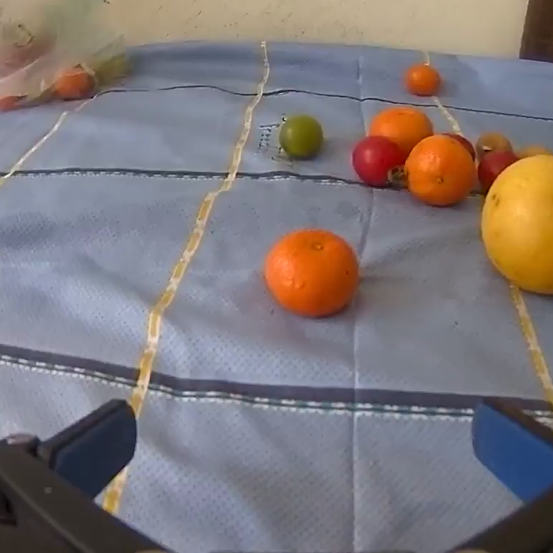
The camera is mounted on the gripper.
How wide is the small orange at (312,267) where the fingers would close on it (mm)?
around 39 mm
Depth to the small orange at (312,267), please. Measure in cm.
around 21.6 cm
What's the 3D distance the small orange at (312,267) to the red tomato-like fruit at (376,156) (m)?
around 0.115 m
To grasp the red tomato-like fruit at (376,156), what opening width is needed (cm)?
around 2.6 cm
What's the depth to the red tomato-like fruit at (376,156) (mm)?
around 302 mm
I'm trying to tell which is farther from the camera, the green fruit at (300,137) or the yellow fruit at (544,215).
the green fruit
